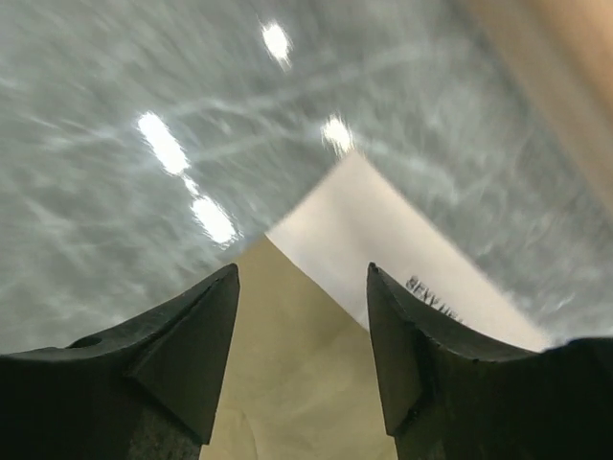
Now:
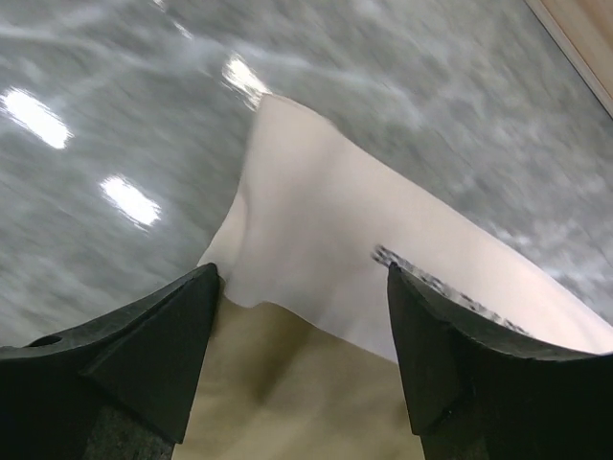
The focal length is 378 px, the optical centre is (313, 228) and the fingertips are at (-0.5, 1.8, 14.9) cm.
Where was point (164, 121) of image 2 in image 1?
[291, 169]
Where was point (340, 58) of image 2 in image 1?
[410, 150]
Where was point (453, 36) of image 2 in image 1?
[490, 149]
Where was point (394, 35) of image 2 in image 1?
[448, 142]
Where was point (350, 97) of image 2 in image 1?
[412, 176]
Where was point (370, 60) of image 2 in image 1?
[429, 155]
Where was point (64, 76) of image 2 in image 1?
[242, 134]
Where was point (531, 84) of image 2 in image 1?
[546, 190]
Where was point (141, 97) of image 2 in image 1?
[281, 153]
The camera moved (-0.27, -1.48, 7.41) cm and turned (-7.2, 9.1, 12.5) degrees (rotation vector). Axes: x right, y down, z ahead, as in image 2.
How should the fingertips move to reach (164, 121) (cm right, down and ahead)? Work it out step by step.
In image 1: (291, 169)
Lens distortion: small
Corrected for the turn = (291, 169) rotated by (7.2, -9.1, -12.5) degrees = (210, 131)
Parallax in x = 210 - 164 = 46 px
Pixels from centre = 210 - 313 = -103 px
Depth = (focal length × move right - pixels from centre × move ahead) / parallax = (378 × (-0.27) - (-103) × 7.41) / 46 = (-102.06 - (-763.23)) / 46 = 661.17 / 46 = 14.4 cm
Right of the camera = (x - centre x) × depth / focal length = (164 - 313) × 14.4 / 378 = -5.7 cm
Down from the camera = (y - centre y) × depth / focal length = (121 - 228) × 14.4 / 378 = -4.1 cm
Offset = (right, down, depth) - fingertips = (-5.7, -4.1, 14.4) - (-0.5, 1.8, 14.9) = (-5.2, -5.9, -0.5) cm
Is that point where the fingertips would close? no
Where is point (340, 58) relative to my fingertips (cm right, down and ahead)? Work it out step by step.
In image 1: (410, 150)
Lens distortion: small
Corrected for the turn = (410, 150) rotated by (7.2, -9.1, -12.5) degrees = (326, 89)
Parallax in y = 89 - 58 = 31 px
Pixels from centre = 89 - 228 = -139 px
Depth = (focal length × move down - pixels from centre × move ahead) / parallax = (378 × (-1.48) - (-139) × 7.41) / 31 = (-559.44 - (-1029.99)) / 31 = 470.55 / 31 = 15.2 cm
Right of the camera = (x - centre x) × depth / focal length = (340 - 313) × 15.2 / 378 = 1.1 cm
Down from the camera = (y - centre y) × depth / focal length = (58 - 228) × 15.2 / 378 = -6.8 cm
Offset = (right, down, depth) - fingertips = (1.1, -6.8, 15.2) - (-0.5, 1.8, 14.9) = (1.6, -8.6, 0.3) cm
Is that point where the fingertips would close? no
